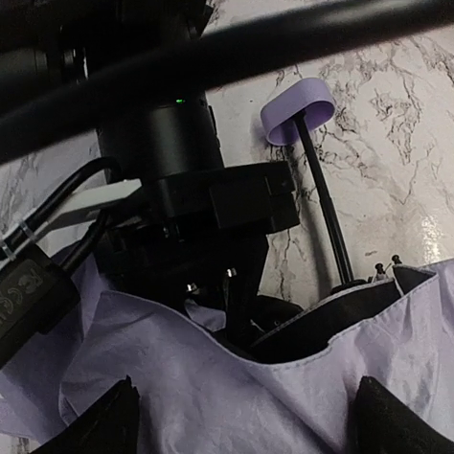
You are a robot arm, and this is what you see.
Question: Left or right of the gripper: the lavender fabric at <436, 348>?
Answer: Right.

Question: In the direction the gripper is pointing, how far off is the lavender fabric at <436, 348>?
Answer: 0.010 meters.

